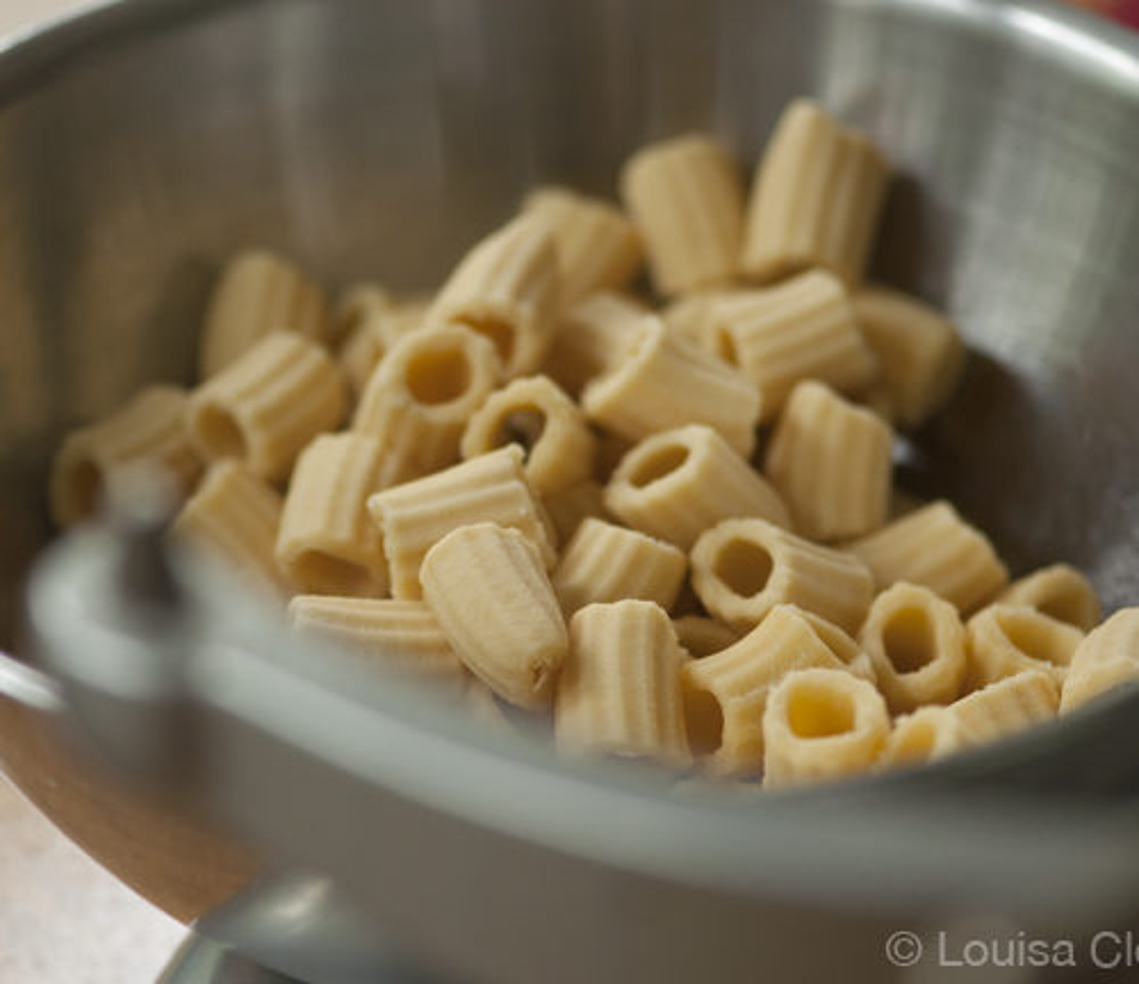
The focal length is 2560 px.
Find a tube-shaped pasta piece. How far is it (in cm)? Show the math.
Location: (689, 486)
Edges: (609, 481), (777, 493)
Size in the image = √((777 − 609)² + (493 − 481)²) = 168 px
Real size ≈ 2.3 cm
Depth = focal length × real size ÷ size in the image = 2560 × 2.3 ÷ 168 = 35.0 cm
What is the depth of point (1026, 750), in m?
0.25
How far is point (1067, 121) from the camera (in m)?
0.36
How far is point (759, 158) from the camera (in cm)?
40.5
